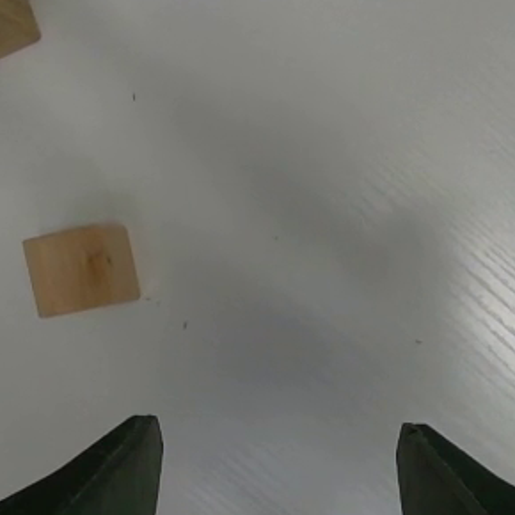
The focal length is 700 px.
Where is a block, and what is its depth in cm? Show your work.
Location: (82, 267)
Edge pixels: (30, 279), (133, 258)
Size in the image = √((133 − 30)² + (279 − 258)²) = 105 px
Real size ≈ 3.9 cm
Distance from the camera = focal length × real size ÷ size in the image = 700 × 3.9 ÷ 105 = 26.0 cm
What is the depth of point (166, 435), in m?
0.285
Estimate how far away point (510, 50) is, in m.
0.244
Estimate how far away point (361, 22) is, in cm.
25.2
